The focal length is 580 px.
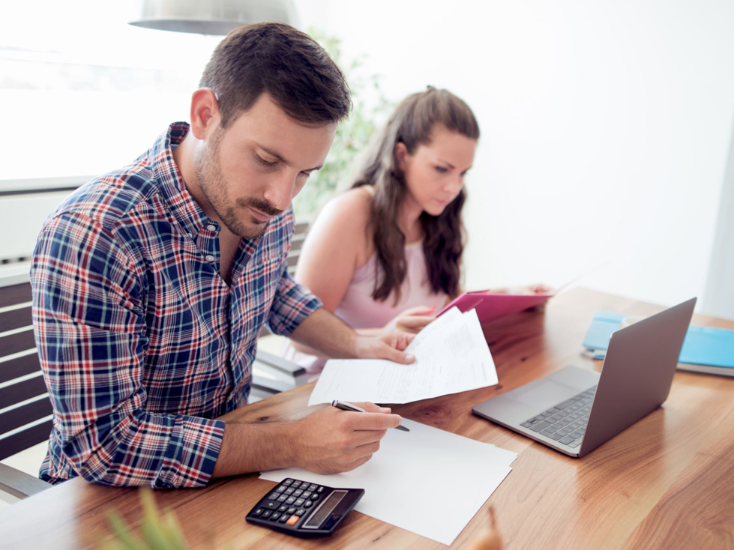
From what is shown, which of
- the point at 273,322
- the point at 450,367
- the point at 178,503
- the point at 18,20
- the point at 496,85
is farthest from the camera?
the point at 496,85

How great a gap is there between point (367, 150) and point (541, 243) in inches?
66.0

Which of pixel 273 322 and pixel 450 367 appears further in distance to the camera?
pixel 273 322

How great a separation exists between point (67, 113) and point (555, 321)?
216 cm

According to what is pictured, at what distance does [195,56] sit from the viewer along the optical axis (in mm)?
2911

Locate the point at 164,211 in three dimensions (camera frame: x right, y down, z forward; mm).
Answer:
(-321, -101, 919)

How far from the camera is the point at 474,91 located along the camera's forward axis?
10.6 ft

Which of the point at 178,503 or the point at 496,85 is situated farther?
the point at 496,85

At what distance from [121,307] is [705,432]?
3.27ft

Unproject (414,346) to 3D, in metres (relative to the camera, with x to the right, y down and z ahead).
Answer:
(0.10, 0.15, 1.19)

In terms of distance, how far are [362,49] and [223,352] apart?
9.94 feet

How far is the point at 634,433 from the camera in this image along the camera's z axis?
3.30ft

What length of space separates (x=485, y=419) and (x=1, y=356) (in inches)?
36.9

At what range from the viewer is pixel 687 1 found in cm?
241

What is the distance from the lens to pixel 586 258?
9.63 ft

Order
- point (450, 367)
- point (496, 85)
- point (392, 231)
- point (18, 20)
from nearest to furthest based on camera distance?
point (450, 367) < point (392, 231) < point (18, 20) < point (496, 85)

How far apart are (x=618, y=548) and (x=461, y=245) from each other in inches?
47.4

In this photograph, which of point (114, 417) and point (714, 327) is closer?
point (114, 417)

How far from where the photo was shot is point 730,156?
243 cm

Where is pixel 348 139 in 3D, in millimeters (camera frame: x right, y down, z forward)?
(-106, -766, 3272)

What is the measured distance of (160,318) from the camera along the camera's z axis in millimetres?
929

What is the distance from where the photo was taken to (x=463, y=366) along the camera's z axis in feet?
3.25

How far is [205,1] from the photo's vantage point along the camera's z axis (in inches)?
47.8
